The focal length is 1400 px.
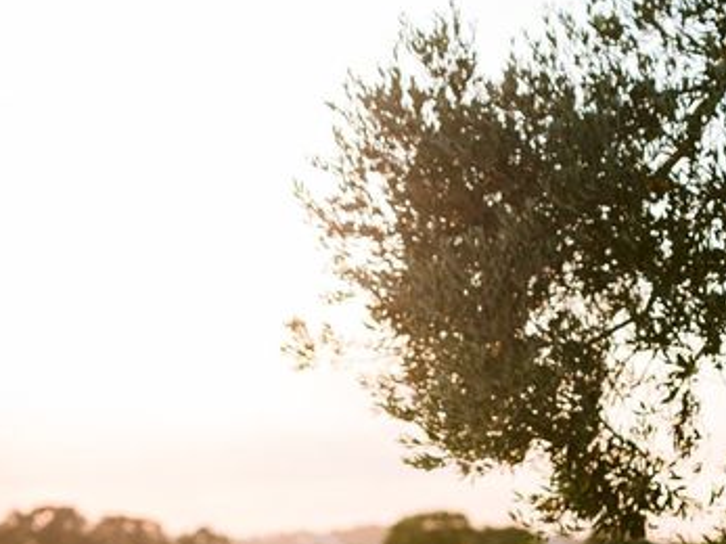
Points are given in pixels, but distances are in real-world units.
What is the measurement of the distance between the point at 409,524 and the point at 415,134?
230 ft

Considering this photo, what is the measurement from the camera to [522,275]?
457 inches

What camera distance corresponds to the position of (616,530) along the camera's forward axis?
12634 mm

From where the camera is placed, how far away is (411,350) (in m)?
12.5

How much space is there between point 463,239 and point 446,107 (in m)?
1.38

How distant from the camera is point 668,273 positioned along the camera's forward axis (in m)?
11.9

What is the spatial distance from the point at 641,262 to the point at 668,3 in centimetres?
276

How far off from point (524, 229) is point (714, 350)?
6.48 feet

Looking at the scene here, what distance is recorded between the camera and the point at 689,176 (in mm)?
12107

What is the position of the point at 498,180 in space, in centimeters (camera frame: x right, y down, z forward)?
(118, -79, 1217)

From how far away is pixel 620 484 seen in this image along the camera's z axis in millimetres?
12394

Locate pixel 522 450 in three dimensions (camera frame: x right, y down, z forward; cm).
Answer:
(132, 149, 1182)

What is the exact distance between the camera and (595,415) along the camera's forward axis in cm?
1180

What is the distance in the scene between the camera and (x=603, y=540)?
13.1 metres

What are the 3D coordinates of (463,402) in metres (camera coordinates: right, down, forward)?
(0.80, 1.05, 11.37)

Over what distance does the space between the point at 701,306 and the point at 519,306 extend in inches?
59.3

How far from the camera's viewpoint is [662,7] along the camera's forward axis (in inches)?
516

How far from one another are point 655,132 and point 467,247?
2007 mm
